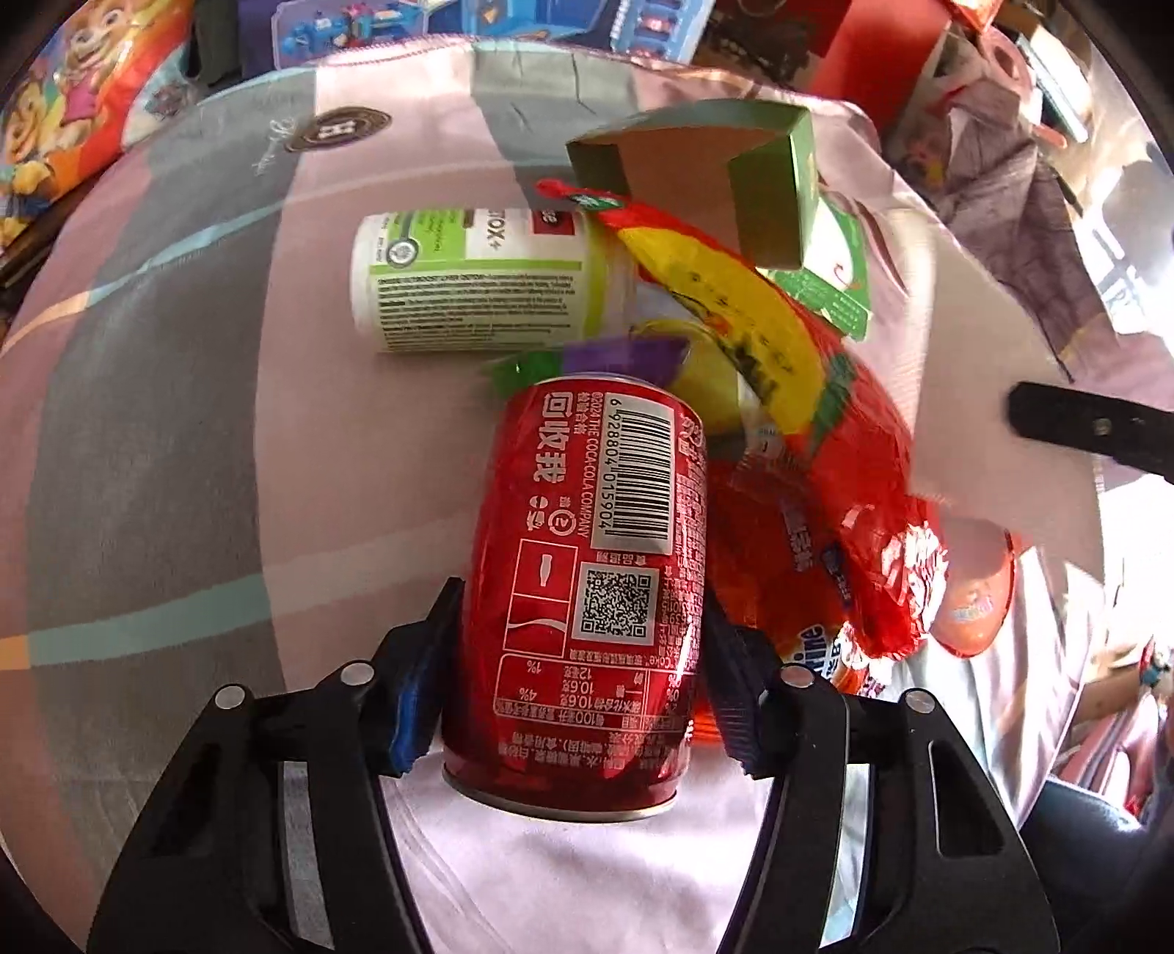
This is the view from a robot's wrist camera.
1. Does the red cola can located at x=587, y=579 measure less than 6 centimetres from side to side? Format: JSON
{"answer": true}
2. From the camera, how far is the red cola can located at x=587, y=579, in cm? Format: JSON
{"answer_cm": 8.3}
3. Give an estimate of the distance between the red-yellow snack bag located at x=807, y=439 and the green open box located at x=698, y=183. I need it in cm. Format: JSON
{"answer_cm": 11.1}
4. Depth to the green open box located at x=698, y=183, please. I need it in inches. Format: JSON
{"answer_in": 5.6}
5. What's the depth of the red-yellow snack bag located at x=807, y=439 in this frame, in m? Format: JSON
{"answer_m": 0.103}
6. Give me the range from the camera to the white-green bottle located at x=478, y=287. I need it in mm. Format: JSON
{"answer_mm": 122}
